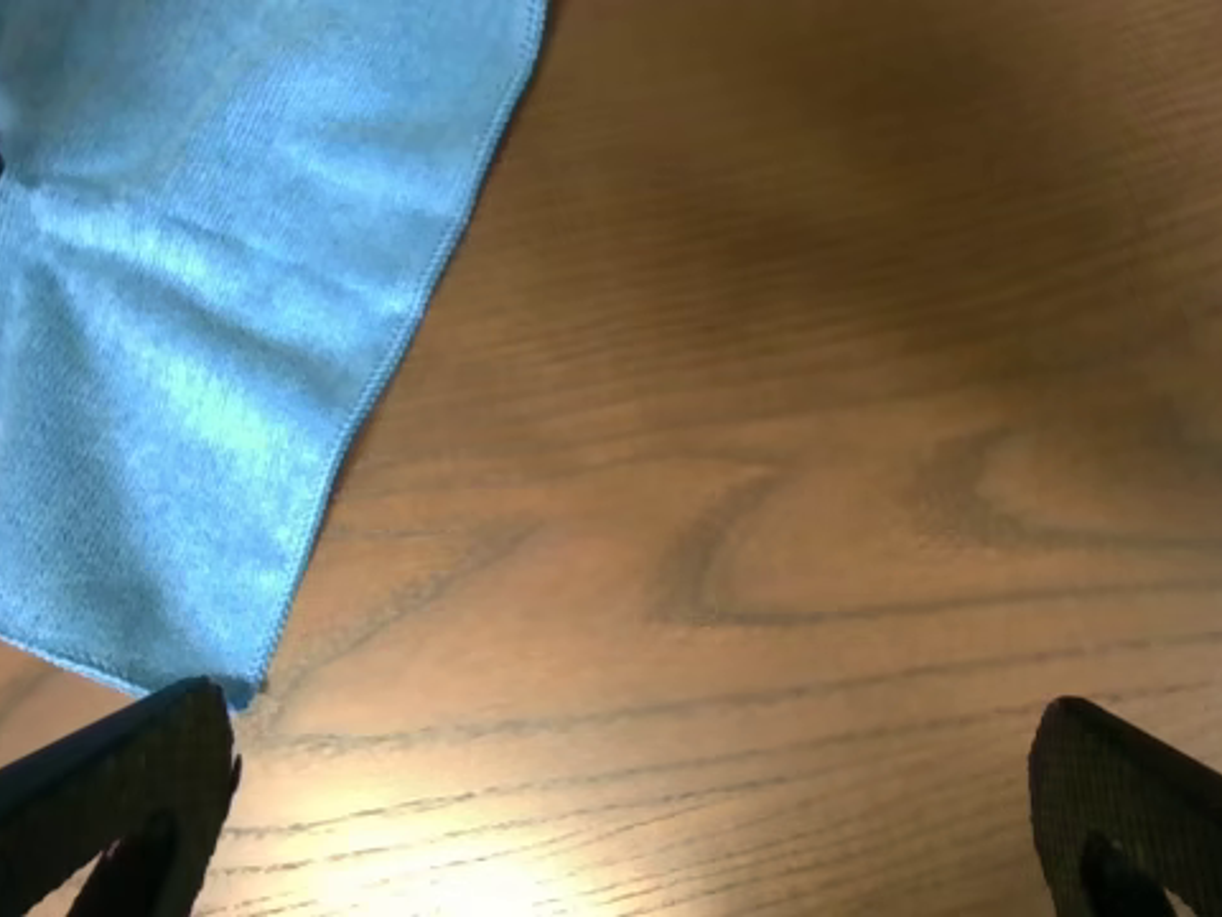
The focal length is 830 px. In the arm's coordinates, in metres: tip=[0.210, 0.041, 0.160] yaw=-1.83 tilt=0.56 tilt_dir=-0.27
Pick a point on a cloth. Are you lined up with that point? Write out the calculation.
Cloth: pixel (92, 424)
Where the gripper would land: (623, 631)
Gap right in the image ≈ -0.172 m
Gap up in the image ≈ 0.064 m
Image right, in the arm's axes = (cos(yaw), sin(yaw)) = (cos(-1.83), sin(-1.83)) = (-0.256, -0.967)
Image up, in the arm's axes = (-sin(yaw), cos(yaw)) = (0.967, -0.256)
Move = gap right × image right + gap up × image up = -0.172 × (-0.256, -0.967) + 0.064 × (0.967, -0.256) = (0.106, 0.150) m
Target = tip + move = (0.210, 0.041) + (0.106, 0.150) = (0.316, 0.191) m
Length of the move = √(0.106² + 0.150²) = 0.184 m
Lined up (within 0.02 m)? 0.184 ≥ 0.02, so no
